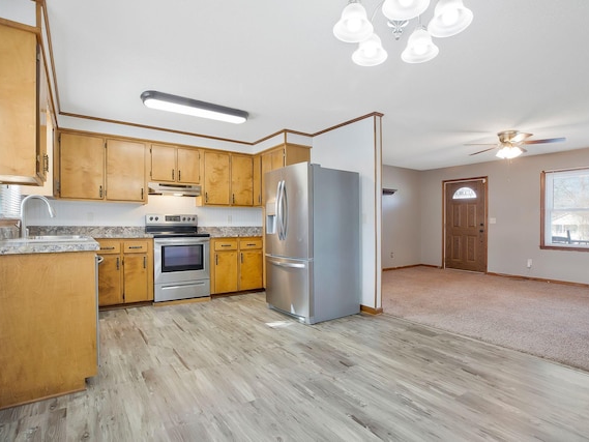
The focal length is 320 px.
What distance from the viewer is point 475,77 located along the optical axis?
2894mm

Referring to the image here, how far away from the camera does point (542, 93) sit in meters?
3.22

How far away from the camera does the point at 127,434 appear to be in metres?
1.74

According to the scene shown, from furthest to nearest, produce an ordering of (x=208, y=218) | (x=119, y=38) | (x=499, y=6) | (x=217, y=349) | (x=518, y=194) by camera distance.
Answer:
(x=518, y=194) → (x=208, y=218) → (x=217, y=349) → (x=119, y=38) → (x=499, y=6)

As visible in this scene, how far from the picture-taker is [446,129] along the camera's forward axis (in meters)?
4.61

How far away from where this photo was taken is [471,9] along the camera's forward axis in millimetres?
1968

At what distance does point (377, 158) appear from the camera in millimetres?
3867

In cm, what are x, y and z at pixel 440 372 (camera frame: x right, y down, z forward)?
(112, 116, 240)

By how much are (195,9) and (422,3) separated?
1.40 metres

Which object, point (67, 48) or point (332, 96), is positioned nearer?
point (67, 48)

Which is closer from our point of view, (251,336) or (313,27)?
(313,27)

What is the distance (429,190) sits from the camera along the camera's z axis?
7.92 meters

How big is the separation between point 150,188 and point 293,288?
2518mm

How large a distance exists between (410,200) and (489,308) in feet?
13.5

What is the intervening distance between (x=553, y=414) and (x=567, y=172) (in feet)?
18.4

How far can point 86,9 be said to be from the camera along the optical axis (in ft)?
6.78

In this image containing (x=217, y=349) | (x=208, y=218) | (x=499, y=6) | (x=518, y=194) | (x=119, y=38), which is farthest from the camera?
(x=518, y=194)

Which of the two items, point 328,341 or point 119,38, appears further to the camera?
point 328,341

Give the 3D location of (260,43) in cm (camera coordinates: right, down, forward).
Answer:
(-25, -133, 240)

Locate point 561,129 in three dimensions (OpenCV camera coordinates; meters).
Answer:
(3.85, -1.31, 4.44)

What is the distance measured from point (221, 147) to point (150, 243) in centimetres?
183

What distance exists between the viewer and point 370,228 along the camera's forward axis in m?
3.93

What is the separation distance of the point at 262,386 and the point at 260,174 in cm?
368
